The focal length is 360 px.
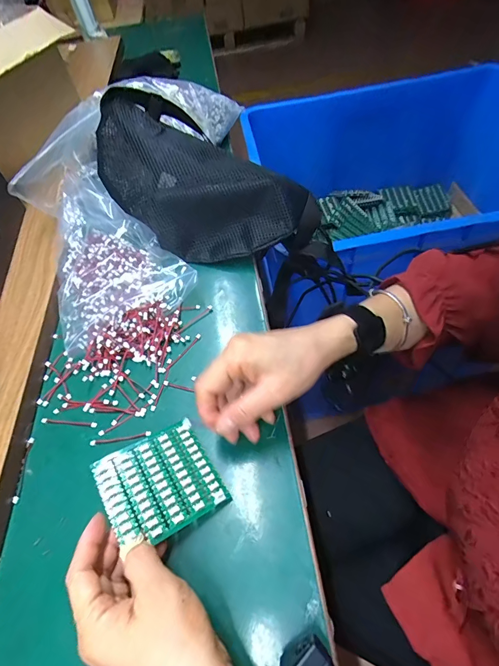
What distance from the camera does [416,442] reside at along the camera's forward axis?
41.2 cm

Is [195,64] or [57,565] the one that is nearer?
[57,565]

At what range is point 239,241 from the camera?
44.0cm

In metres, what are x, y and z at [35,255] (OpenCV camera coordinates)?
(-0.277, -0.100, 0.464)

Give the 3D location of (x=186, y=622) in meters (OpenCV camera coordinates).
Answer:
(-0.036, 0.166, 0.206)

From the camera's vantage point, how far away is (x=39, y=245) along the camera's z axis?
475mm

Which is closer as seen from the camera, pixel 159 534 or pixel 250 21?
pixel 159 534

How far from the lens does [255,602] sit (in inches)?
10.41

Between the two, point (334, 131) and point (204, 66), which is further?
point (204, 66)

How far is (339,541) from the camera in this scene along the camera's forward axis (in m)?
0.427

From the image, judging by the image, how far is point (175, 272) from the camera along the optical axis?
42.6 cm

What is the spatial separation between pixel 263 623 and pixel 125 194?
47.3 centimetres

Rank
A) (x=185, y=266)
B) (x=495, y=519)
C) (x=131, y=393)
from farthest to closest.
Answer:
1. (x=185, y=266)
2. (x=131, y=393)
3. (x=495, y=519)

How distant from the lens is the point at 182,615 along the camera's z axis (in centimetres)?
20.7

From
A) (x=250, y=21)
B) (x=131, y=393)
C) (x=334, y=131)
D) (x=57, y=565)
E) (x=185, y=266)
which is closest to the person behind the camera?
(x=57, y=565)

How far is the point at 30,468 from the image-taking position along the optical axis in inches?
13.13

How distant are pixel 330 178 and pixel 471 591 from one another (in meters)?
1.158

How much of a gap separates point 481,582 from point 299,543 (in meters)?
0.129

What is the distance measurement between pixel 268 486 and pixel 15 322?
32.9 cm

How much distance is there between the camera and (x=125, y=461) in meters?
0.306

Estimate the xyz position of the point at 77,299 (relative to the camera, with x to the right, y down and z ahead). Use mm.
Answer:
(-205, -40, 428)

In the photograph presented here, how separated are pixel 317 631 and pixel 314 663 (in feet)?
0.145

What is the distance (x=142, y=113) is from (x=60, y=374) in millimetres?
332
